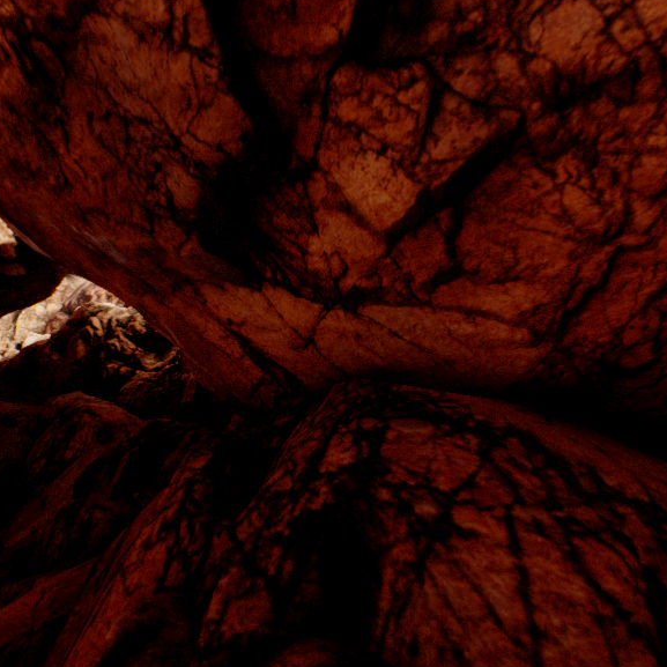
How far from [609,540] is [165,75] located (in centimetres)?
740

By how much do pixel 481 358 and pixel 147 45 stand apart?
6707mm

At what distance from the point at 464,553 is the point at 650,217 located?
4.28m

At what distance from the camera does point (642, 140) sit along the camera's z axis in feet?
13.2

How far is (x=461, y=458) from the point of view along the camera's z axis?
4444mm

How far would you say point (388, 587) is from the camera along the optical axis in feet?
11.8

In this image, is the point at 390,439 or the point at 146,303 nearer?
the point at 390,439

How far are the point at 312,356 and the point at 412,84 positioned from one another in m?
5.47

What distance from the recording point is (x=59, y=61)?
592 centimetres

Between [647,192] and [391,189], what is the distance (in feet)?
9.41

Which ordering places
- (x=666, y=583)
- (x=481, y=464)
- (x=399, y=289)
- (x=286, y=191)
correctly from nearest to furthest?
(x=666, y=583) → (x=481, y=464) → (x=286, y=191) → (x=399, y=289)

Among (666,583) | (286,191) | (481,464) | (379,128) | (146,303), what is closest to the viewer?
(666,583)

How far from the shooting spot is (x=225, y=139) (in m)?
5.32

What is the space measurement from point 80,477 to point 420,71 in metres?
23.7

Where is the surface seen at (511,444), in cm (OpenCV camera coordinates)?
(216, 135, 454)

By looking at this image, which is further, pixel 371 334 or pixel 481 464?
pixel 371 334

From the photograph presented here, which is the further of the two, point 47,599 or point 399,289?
point 47,599

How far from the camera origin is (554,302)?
17.6ft

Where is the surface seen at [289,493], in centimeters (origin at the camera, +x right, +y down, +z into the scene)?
(-55, 201, 461)

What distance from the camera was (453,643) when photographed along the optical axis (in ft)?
10.5

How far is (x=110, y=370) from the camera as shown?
34.8m

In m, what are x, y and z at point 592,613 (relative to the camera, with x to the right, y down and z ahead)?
(2.14, 2.32, 3.09)

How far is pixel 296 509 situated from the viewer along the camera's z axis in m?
4.41
